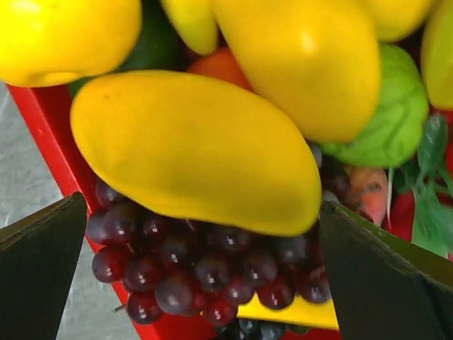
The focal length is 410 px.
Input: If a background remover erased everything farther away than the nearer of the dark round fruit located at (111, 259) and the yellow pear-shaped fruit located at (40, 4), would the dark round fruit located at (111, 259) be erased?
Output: yes
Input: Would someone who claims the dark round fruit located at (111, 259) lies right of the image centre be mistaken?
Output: yes
